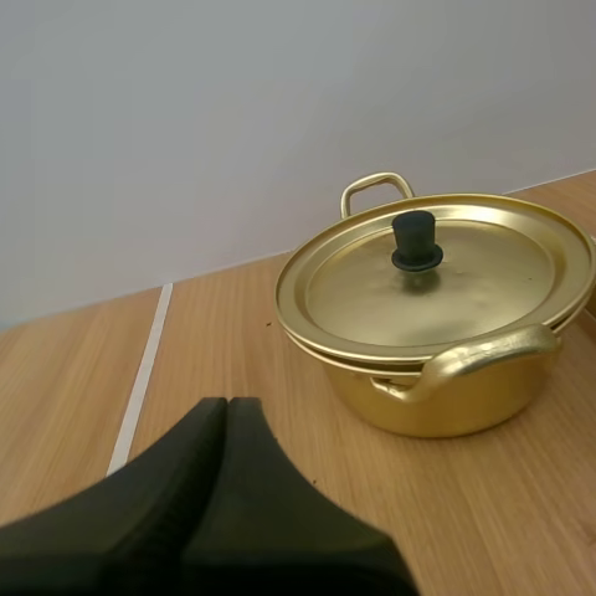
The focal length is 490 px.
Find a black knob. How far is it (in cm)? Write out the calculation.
Location: (417, 253)
Endpoints: (417, 210), (417, 271)
Size in the image = 271 − 210 = 61 px
Real size ≈ 3.3 cm
Depth = focal length × real size / size in the image = 490 × 3.3 / 61 = 26.5 cm
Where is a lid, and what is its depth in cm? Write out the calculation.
Location: (368, 292)
Endpoints: (280, 315), (586, 235)
Size in the image = √((586 − 280)² + (315 − 235)²) = 316 px
Real size ≈ 16.6 cm
Depth = focal length × real size / size in the image = 490 × 16.6 / 316 = 25.7 cm
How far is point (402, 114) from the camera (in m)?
0.420
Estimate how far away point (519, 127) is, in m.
0.431
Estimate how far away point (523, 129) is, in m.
0.432
